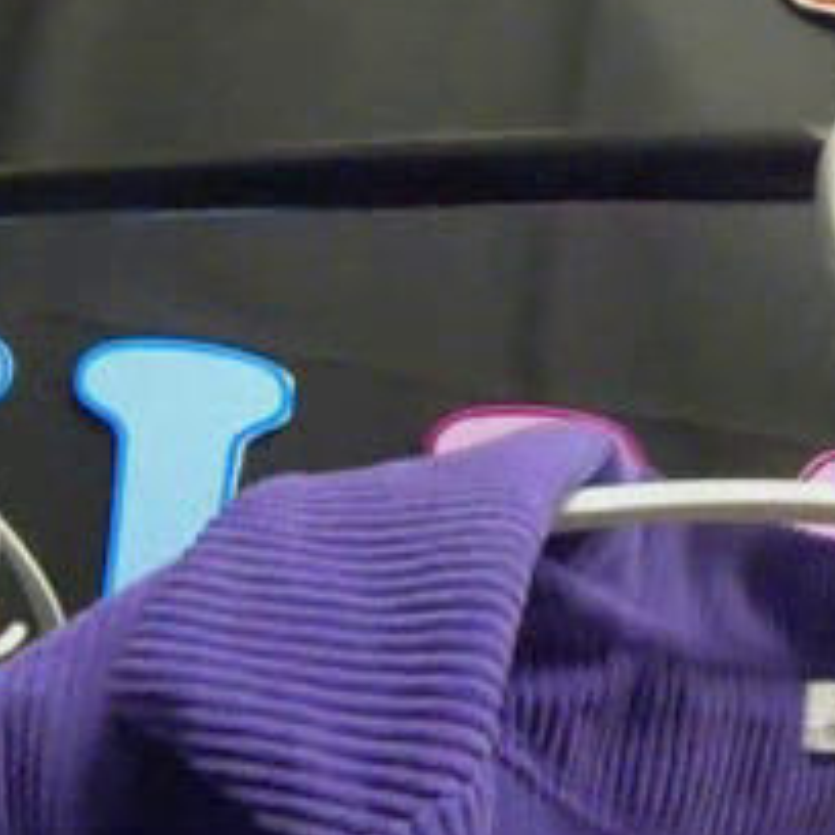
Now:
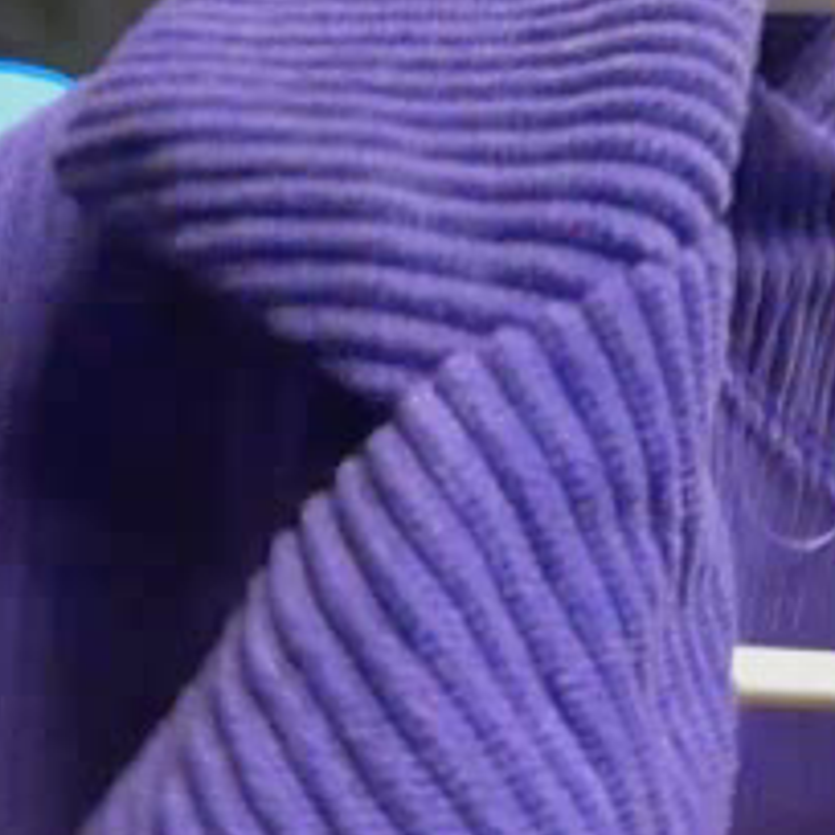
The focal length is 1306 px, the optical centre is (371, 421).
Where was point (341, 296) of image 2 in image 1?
[289, 812]
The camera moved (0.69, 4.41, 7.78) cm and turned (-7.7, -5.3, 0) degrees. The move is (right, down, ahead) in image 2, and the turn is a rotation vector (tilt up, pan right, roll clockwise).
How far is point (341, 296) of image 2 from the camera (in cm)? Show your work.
Match in image 1: (289, 812)
Lens distortion: too large to triangulate
Depth ≈ 9.1 cm
